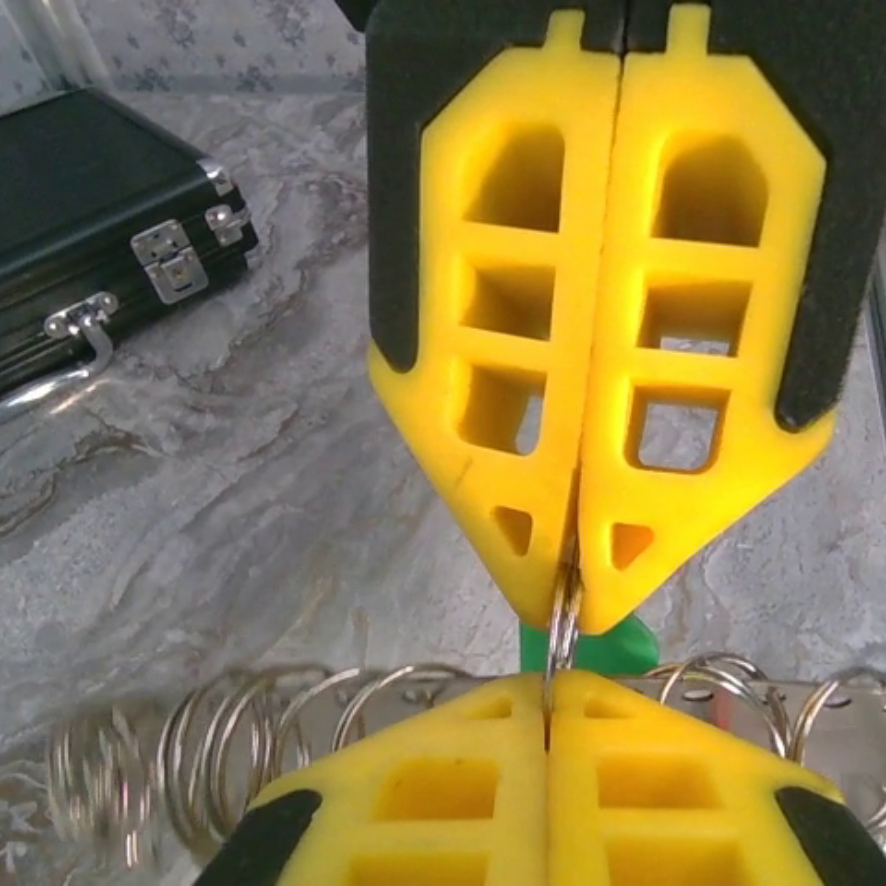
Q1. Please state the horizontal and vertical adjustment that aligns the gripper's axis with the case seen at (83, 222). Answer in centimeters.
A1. 22.7 centimeters left and 1.8 centimeters up

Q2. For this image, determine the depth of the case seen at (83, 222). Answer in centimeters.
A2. 35.4 centimeters

